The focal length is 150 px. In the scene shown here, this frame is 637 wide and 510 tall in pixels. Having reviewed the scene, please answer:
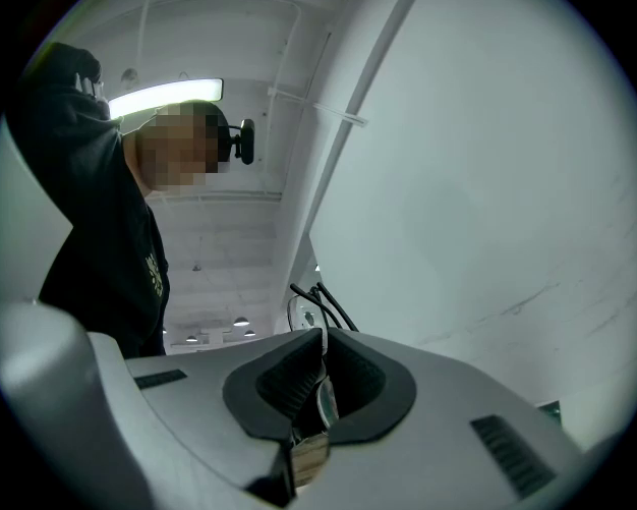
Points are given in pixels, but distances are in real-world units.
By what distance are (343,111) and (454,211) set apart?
808mm

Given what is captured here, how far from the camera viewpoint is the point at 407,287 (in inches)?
19.91

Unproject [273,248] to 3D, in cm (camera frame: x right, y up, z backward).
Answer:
(-110.0, 14.7, -366.1)

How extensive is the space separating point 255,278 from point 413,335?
4.603 metres

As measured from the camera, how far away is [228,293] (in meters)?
4.625

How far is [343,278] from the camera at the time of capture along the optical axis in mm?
913

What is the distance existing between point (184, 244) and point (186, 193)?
1.385m

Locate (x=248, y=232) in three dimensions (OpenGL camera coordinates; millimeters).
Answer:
(-1470, 469, -3078)

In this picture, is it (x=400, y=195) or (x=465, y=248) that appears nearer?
(x=465, y=248)

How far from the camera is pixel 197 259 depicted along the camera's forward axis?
315.4cm

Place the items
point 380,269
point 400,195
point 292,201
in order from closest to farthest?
point 400,195 → point 380,269 → point 292,201

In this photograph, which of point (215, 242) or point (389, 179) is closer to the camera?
point (389, 179)

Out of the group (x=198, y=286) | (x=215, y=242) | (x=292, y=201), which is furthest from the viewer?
(x=198, y=286)

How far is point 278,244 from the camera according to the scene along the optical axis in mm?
2934

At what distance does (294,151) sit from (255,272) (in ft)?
11.357

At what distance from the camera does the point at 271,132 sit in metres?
1.572

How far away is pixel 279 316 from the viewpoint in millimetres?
4190

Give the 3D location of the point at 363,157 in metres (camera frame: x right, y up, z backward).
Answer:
(0.221, 0.483, -0.665)

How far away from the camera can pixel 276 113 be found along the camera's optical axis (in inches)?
54.03

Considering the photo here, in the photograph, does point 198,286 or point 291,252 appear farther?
point 198,286

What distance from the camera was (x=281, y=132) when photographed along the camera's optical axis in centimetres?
159.0

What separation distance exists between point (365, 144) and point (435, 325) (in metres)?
0.825

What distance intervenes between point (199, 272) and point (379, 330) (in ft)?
14.445
